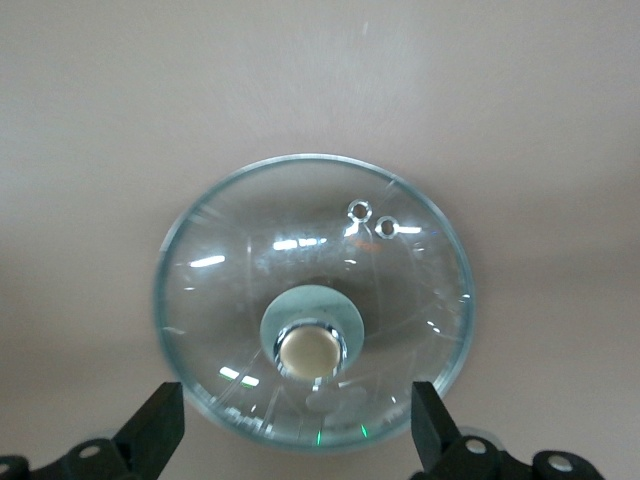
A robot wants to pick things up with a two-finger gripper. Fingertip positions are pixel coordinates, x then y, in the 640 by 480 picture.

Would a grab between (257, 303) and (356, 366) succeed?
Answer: Yes

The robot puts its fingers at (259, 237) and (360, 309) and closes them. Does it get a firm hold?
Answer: No

